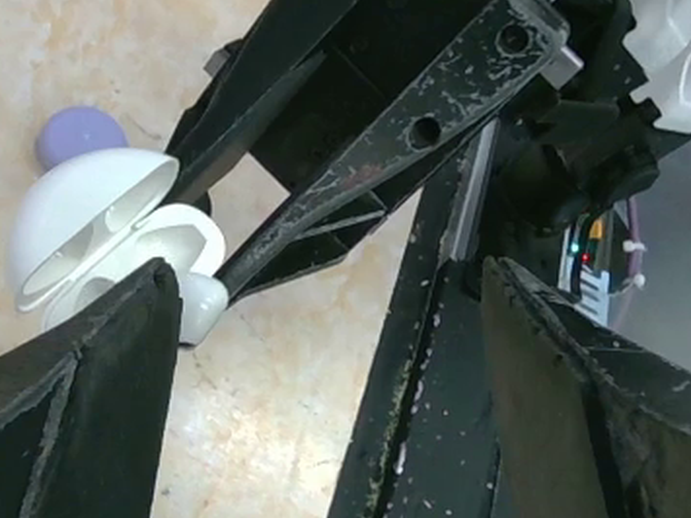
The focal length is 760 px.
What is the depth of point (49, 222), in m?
0.155
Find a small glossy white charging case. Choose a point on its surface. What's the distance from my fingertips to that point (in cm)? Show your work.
Where the fingertips would meet: pixel (332, 278), depth ~ 14.9 cm
Small glossy white charging case: pixel (90, 226), depth ~ 15.7 cm
Forward = object depth - fingertip depth = 15.7 - 14.9 = 0.8 cm
Right of the fingertips ~ -5.0 cm
Down from the fingertips ~ -1.0 cm
Distance = sqrt(forward**2 + right**2 + down**2) = sqrt(0.8**2 + (-5.0)**2 + (-1.0)**2) = 5.2 cm
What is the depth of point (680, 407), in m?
0.077
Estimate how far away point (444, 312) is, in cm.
49.8
